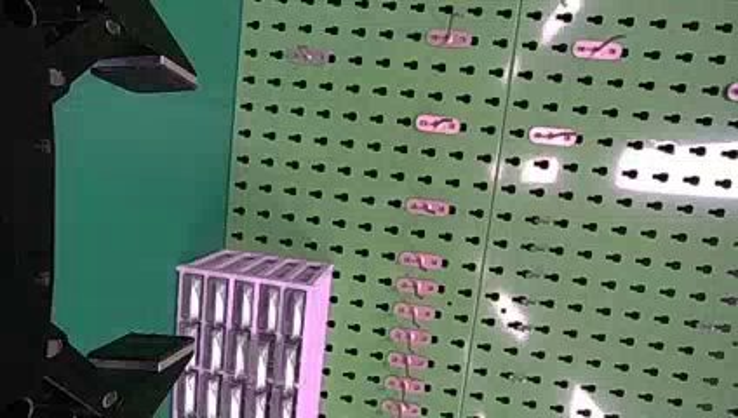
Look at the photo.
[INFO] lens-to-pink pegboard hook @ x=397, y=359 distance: 72.5 cm
